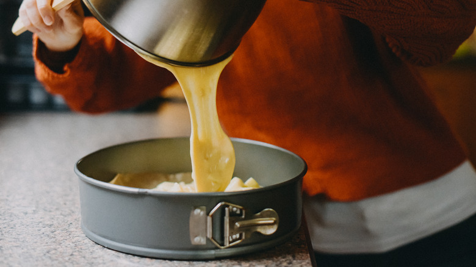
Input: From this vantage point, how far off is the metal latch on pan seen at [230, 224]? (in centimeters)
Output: About 65.8 cm from the camera.
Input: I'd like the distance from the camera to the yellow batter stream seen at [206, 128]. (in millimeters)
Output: Its depth is about 780 mm.
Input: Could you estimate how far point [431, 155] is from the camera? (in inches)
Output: Close to 36.6 in.
